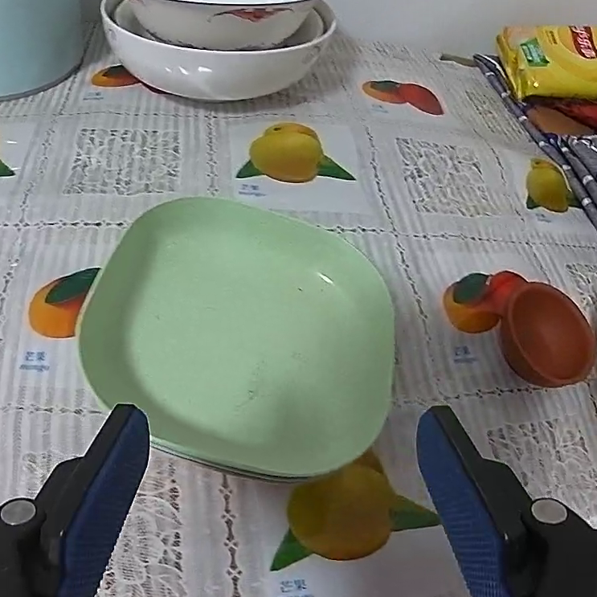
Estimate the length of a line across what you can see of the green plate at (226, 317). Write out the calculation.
True span ≈ 14.4 cm
Edges: (89, 294), (392, 381)
Span in pixels = √((392 − 89)² + (381 − 294)²) = 315 px
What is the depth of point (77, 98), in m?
0.36
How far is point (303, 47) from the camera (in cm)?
32.5
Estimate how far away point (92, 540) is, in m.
0.07
